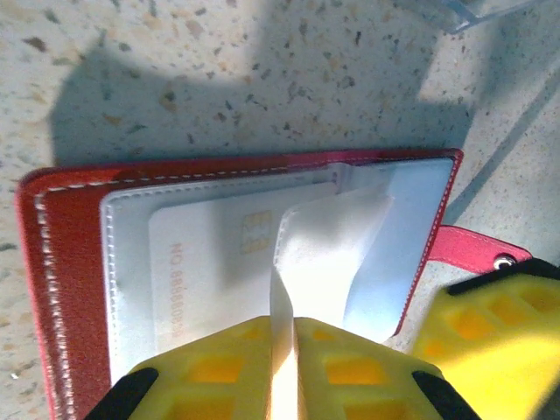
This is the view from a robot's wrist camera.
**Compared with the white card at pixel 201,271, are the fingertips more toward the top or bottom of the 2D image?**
Bottom.

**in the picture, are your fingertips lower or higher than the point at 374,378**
Higher.

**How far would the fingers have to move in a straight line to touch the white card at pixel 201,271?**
2.9 cm.

